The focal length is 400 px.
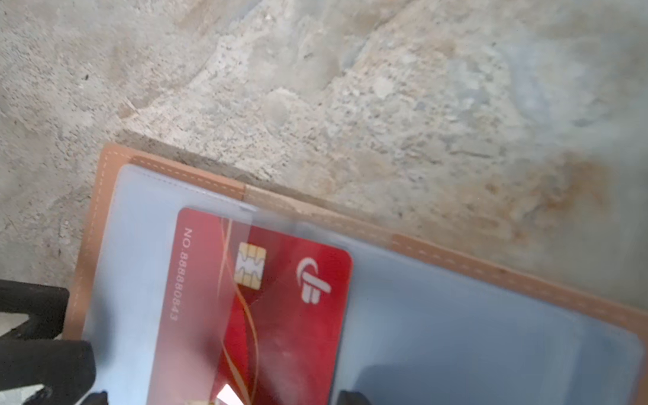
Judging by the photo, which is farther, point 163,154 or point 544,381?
point 163,154

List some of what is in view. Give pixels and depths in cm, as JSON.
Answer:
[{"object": "dark red card", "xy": [245, 346], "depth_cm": 11.5}]

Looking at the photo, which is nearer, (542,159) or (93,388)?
(542,159)

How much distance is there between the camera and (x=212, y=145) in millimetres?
128

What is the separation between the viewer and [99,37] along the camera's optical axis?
0.472 ft

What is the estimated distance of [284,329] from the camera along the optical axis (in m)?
0.113

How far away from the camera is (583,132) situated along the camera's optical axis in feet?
0.339

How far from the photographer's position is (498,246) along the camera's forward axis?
0.350 ft

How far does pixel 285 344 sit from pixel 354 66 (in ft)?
0.245

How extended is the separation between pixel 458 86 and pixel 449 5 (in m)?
0.020

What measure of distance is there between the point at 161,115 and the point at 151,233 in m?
0.040

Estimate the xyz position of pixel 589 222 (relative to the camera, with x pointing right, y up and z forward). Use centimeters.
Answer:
(5.4, -0.4, 10.3)

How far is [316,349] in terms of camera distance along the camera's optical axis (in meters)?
0.110

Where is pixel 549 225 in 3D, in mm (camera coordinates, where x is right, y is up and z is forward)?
(47, -5, 104)

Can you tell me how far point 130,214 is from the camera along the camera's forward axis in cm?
12.8

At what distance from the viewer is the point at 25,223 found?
0.153 meters

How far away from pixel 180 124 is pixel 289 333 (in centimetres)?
7.4
